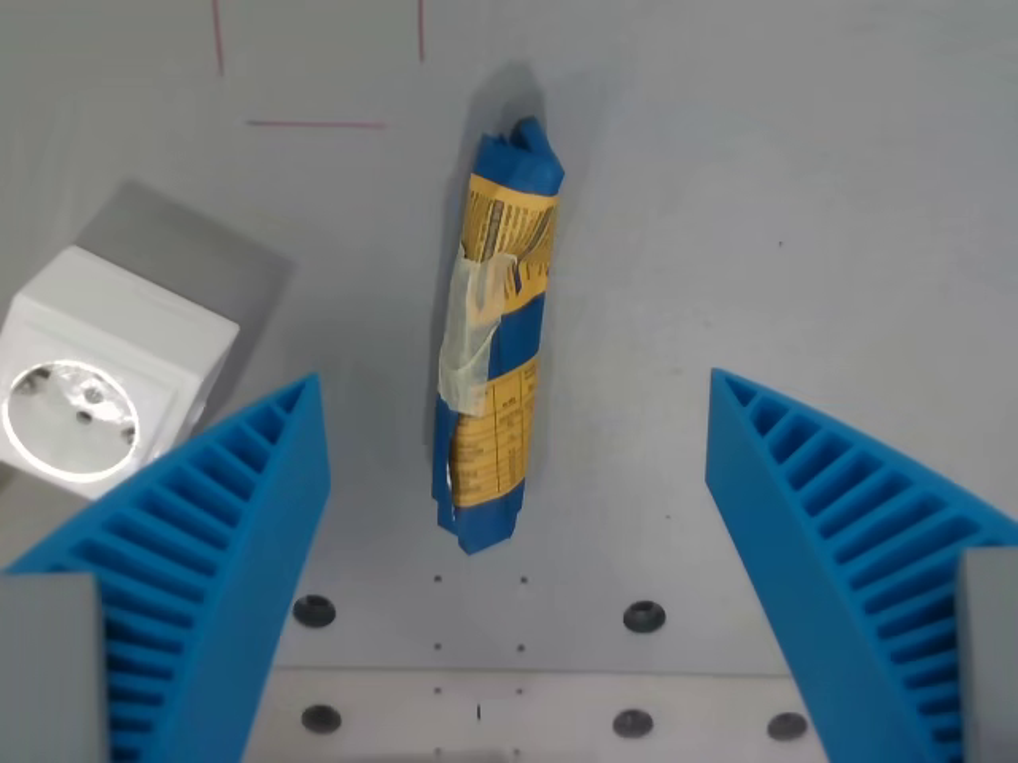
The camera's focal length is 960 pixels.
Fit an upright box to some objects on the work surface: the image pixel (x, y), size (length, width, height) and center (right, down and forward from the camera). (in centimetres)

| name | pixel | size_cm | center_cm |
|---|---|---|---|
| blue and yellow packet | [479, 466] | [15.0, 3.4, 3.6] | [-0.6, -1.3, 33.7] |

